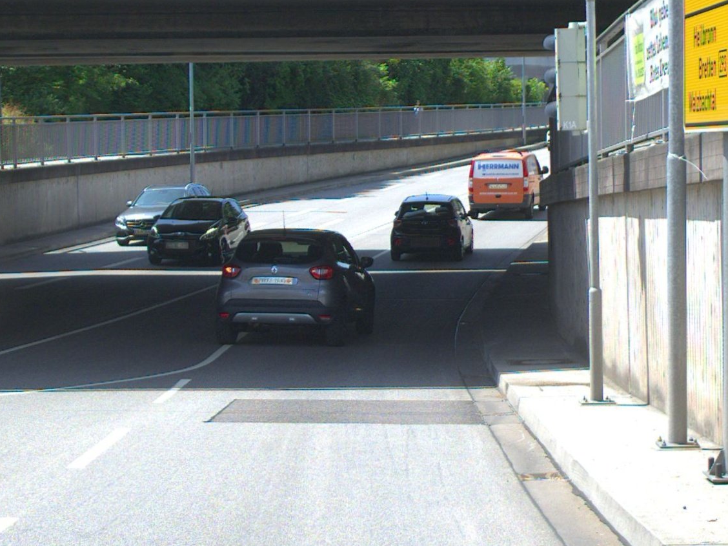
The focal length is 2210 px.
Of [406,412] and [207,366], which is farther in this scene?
[207,366]

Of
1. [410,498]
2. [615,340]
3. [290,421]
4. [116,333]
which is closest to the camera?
[410,498]

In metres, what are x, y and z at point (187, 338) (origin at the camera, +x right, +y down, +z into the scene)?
(-2.47, 0.91, 30.91)

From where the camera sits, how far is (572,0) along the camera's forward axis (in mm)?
36677

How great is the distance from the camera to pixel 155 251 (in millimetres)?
53272

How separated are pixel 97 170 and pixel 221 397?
1579 inches

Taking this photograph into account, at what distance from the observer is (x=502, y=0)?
120ft

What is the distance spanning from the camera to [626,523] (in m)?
12.5

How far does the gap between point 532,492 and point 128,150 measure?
5096cm

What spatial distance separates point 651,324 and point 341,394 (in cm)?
393

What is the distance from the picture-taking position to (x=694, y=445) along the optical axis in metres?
15.2

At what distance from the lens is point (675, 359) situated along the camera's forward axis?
1836 cm

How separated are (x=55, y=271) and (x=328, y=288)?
62.8ft

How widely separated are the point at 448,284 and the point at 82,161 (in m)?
19.4

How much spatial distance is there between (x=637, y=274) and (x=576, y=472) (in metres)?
5.39

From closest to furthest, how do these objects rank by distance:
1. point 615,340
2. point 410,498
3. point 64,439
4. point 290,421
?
1. point 410,498
2. point 64,439
3. point 290,421
4. point 615,340

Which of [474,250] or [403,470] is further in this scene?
[474,250]

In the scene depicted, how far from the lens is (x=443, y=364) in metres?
27.0

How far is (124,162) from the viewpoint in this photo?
63540 millimetres

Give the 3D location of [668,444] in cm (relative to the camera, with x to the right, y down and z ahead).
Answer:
(221, 124, 1600)

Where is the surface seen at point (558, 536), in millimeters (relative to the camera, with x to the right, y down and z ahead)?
(1079, 1452, 12227)

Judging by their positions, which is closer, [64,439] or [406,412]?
[64,439]

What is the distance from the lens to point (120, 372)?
82.7ft
